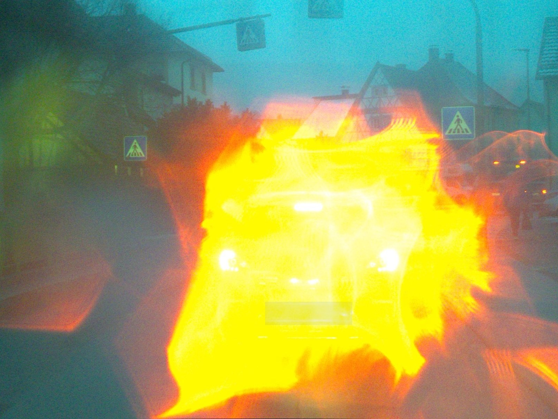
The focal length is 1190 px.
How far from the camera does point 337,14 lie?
27327mm

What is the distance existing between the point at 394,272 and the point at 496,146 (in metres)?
18.1

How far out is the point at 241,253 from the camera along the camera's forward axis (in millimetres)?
9523

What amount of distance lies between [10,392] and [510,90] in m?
20.1

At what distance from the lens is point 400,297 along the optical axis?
9.41 m

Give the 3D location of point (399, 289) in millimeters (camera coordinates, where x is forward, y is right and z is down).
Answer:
(9457, 952, 626)

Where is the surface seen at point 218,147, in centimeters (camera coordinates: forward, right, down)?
(3665, -185, -189)

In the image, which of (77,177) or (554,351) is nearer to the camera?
(554,351)

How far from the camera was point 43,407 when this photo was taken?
8164 millimetres

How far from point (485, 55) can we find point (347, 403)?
1904 centimetres

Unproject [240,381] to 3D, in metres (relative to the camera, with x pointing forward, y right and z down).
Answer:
(9.36, -0.30, 1.34)

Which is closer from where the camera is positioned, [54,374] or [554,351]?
[54,374]

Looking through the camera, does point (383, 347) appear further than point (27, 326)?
No

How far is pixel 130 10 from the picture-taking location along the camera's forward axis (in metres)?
29.8

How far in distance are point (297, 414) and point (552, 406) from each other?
6.54ft

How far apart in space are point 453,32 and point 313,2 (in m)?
3.24

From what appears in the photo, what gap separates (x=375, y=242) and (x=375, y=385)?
1116 millimetres

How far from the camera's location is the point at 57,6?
26.8 metres

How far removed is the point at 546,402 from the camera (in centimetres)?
873

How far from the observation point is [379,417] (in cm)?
874

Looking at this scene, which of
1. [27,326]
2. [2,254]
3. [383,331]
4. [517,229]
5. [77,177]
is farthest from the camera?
[77,177]

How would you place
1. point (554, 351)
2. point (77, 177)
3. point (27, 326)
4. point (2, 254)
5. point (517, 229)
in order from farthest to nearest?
1. point (77, 177)
2. point (517, 229)
3. point (2, 254)
4. point (27, 326)
5. point (554, 351)

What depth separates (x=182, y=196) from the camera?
44.2 metres
